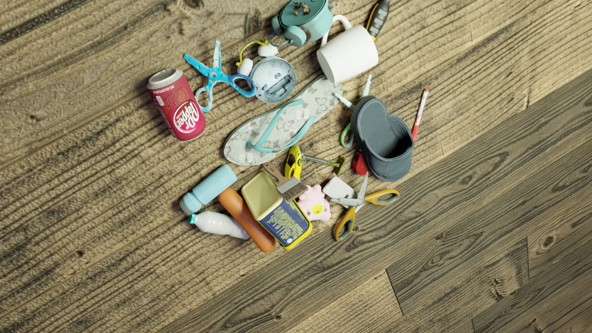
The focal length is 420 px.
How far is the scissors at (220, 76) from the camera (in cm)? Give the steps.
Edges: (185, 53), (206, 112)
Physical span across the view: about 10.7 cm
Apparent span = sqrt((206 - 185)^2 + (112 - 53)^2) = 63 px
Distance from the camera = focal length * physical span / apparent span = 420 * 10.7 / 63 = 71.3 cm
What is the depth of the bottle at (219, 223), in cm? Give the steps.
Edges: (188, 220), (245, 231)
Physical span across the view: about 12.0 cm
Apparent span = sqrt((245 - 188)^2 + (231 - 220)^2) = 58 px
Distance from the camera = focal length * physical span / apparent span = 420 * 12.0 / 58 = 86.9 cm
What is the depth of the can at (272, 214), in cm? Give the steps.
Edges: (247, 181), (302, 240)
Physical span across the view: about 16.1 cm
Apparent span = sqrt((302 - 247)^2 + (240 - 181)^2) = 81 px
Distance from the camera = focal length * physical span / apparent span = 420 * 16.1 / 81 = 83.5 cm
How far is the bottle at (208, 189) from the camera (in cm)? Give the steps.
Edges: (182, 210), (233, 170)
Physical span across the view: about 12.5 cm
Apparent span = sqrt((233 - 182)^2 + (210 - 170)^2) = 65 px
Distance from the camera = focal length * physical span / apparent span = 420 * 12.5 / 65 = 80.8 cm
